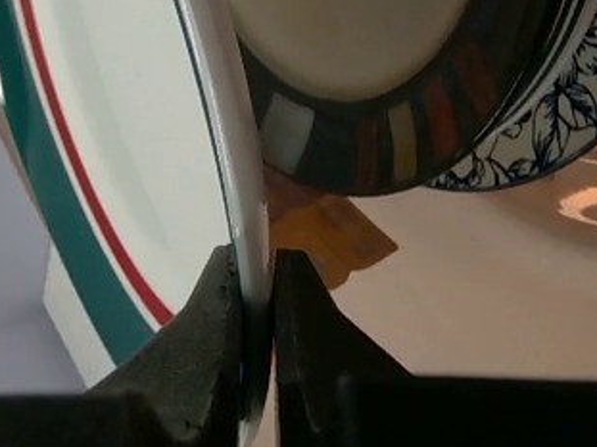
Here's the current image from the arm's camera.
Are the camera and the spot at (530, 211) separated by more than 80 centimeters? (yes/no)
no
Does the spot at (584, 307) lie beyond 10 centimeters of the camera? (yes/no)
yes
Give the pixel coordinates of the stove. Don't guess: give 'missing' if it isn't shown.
missing
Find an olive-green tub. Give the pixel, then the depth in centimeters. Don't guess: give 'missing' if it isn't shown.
missing
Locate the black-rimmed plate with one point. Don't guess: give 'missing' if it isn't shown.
(409, 52)
